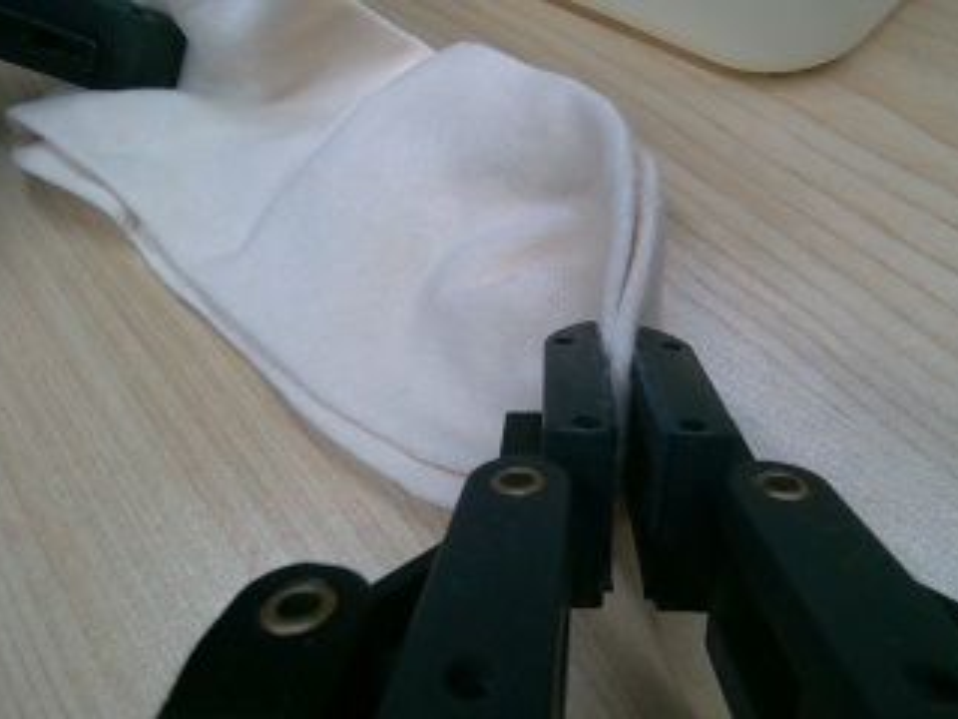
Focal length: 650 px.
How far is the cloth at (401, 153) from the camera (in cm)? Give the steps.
Physical span ~ 8.2 cm
Opposite edges: (234, 343), (493, 51)
Apparent span = sqrt((493 - 234)**2 + (343 - 51)**2) = 390 px
Distance from the camera = focal length * physical span / apparent span = 650 * 8.2 / 390 = 13.7 cm
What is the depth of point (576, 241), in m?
0.120
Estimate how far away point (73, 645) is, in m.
0.108
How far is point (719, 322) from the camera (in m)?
0.121
